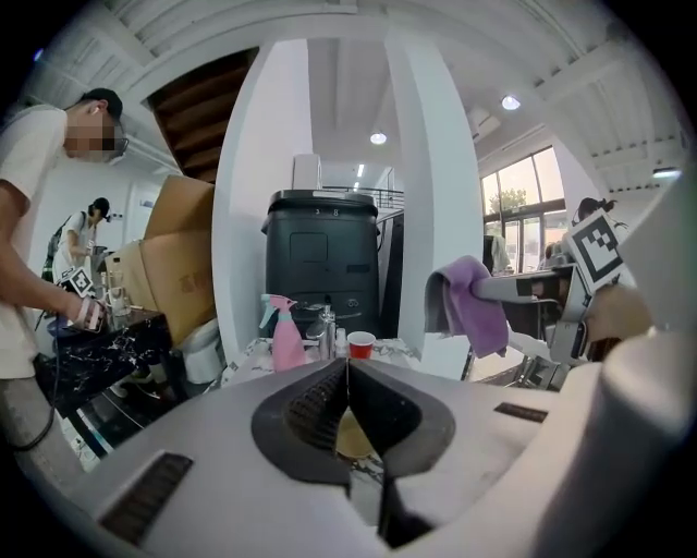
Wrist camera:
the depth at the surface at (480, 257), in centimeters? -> 46.7 centimeters
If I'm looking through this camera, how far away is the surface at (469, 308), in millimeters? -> 176 millimeters
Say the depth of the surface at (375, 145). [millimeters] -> 4197 millimeters
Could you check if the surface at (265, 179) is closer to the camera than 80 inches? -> yes
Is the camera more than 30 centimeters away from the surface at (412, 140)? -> yes
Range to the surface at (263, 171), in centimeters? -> 84.1 centimeters
